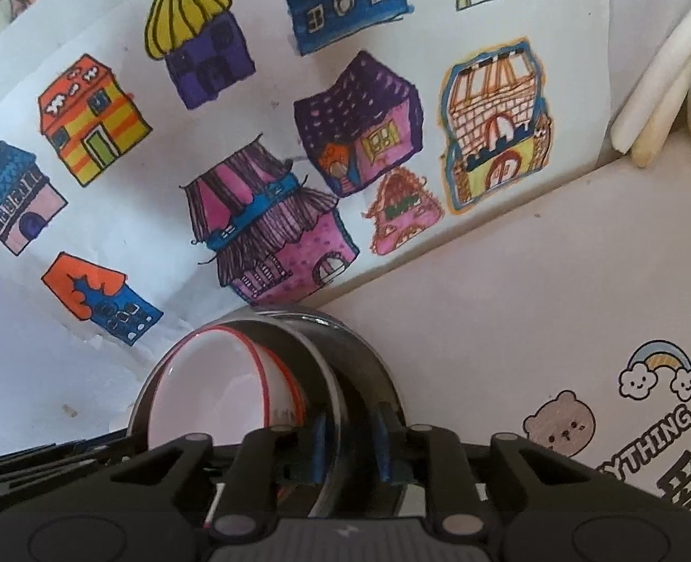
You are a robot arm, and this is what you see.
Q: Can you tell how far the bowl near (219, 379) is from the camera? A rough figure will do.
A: About 6 inches from the camera.
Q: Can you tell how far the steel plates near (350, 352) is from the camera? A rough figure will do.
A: About 7 inches from the camera.
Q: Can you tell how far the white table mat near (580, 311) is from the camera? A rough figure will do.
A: About 8 inches from the camera.
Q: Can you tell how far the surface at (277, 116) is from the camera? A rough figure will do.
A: About 6 inches from the camera.
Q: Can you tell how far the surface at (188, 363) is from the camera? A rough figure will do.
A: About 6 inches from the camera.
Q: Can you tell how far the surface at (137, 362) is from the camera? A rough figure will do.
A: About 9 inches from the camera.
